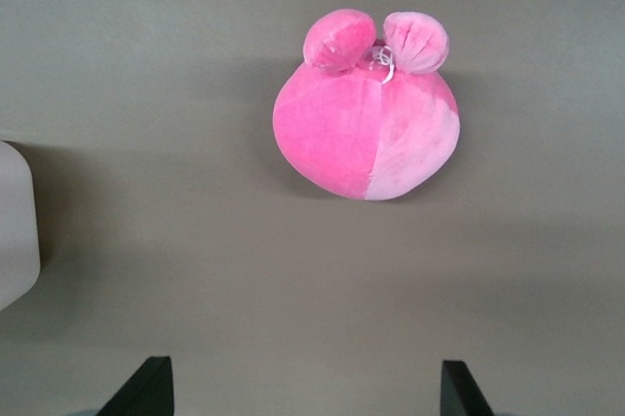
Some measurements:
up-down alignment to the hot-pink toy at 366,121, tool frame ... Up 10.4 centimetres.
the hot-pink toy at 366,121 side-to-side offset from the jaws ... Right 3.4 centimetres.
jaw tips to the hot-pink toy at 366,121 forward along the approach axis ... 23.9 centimetres.
